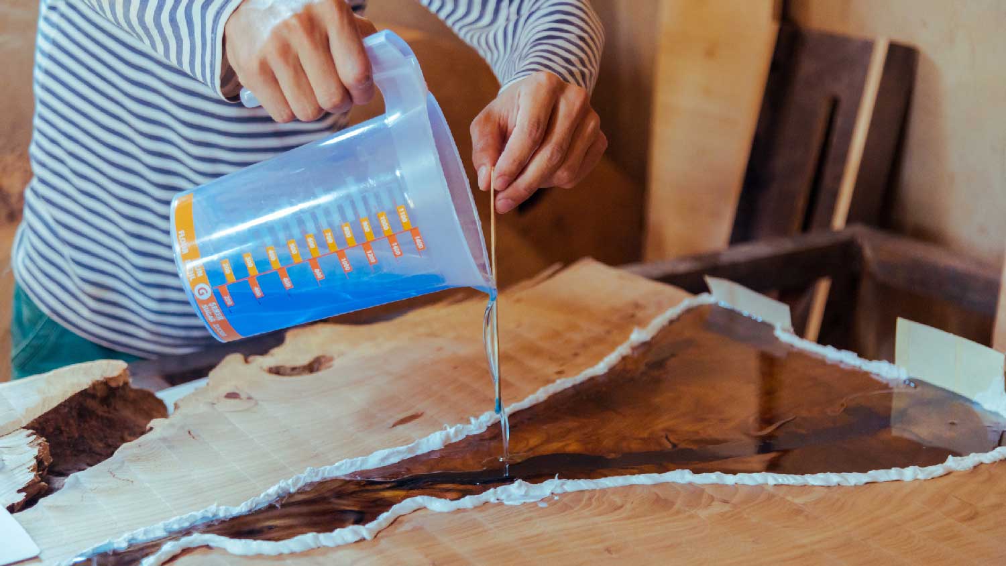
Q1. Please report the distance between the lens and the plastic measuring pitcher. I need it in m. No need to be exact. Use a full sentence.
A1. The camera's distance to the plastic measuring pitcher comes out to 0.91 meters.

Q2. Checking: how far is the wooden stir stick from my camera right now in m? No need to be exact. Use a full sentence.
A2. The picture puts the wooden stir stick at a depth of 0.94 meters.

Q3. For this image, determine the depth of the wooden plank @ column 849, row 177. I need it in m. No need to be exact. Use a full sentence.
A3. Looking through the camera, the wooden plank @ column 849, row 177 is about 1.58 meters away.

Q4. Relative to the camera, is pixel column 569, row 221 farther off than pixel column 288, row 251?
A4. Yes

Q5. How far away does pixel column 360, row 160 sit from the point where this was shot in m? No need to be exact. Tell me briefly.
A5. Pixel column 360, row 160 sits 0.91 meters from the camera.

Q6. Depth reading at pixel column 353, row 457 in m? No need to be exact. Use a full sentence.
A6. The distance from the camera to pixel column 353, row 457 is 0.99 meters.

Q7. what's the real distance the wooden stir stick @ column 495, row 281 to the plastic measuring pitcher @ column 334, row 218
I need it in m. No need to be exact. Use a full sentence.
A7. As the crow flies, the wooden stir stick @ column 495, row 281 to the plastic measuring pitcher @ column 334, row 218 is 0.12 meters.

